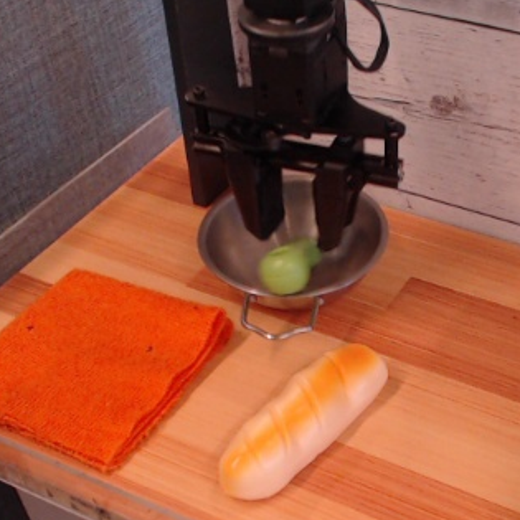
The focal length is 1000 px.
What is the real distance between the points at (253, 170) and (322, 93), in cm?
4.9
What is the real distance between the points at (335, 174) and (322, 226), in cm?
3.2
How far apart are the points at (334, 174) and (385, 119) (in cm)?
3.3
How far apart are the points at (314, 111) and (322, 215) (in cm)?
5.0
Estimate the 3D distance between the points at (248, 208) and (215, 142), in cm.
3.3
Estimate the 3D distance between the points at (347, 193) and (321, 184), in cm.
1.3
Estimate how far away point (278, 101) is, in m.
0.432
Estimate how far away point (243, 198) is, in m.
0.471
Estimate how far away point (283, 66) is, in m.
0.420
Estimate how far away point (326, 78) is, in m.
0.437
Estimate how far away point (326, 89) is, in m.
0.441
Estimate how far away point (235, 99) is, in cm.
45.3
